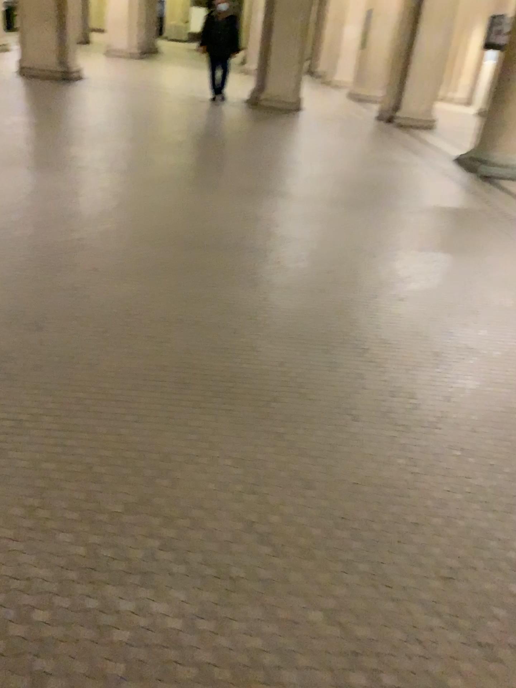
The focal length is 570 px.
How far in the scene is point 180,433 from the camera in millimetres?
1998

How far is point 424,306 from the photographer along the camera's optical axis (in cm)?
325

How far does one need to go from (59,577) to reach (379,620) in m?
0.81

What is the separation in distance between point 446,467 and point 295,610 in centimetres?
84

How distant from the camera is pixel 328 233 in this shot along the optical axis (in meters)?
4.15

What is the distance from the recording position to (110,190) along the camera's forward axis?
4418 millimetres

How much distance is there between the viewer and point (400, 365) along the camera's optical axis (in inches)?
103

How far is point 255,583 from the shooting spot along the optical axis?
58.8 inches

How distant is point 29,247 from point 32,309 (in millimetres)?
779

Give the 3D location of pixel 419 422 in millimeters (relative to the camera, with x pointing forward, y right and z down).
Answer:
(2242, 637, 336)

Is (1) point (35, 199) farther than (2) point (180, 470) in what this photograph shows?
Yes

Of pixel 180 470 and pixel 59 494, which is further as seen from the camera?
pixel 180 470

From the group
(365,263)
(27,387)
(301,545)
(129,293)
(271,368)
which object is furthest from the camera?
(365,263)

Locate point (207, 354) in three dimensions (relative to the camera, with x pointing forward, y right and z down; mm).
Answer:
(2480, -218, 79)

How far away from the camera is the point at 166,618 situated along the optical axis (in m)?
1.37

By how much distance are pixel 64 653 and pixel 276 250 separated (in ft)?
9.26

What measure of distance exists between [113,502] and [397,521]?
0.86m

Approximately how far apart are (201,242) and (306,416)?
1.85 metres

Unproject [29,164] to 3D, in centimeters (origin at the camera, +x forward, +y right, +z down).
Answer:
(486, -193, -147)

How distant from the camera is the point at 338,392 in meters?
2.35

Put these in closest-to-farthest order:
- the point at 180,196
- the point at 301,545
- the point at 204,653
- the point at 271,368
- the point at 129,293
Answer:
the point at 204,653, the point at 301,545, the point at 271,368, the point at 129,293, the point at 180,196

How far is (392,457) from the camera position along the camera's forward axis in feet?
6.66

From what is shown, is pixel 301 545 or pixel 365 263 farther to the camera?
pixel 365 263
